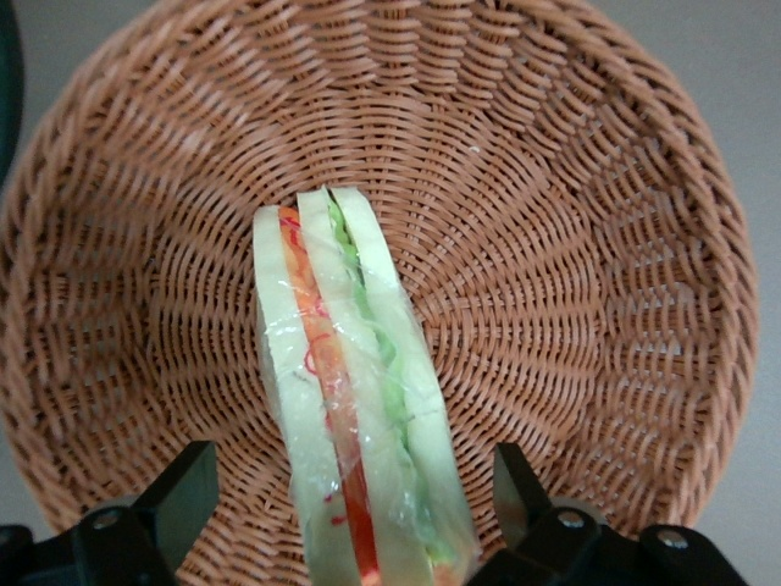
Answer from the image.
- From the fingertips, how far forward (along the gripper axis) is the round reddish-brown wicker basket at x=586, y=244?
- roughly 69 millimeters
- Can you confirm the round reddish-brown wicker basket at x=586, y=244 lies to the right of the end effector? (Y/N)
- Y
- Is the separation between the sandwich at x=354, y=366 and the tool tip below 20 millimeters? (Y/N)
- N
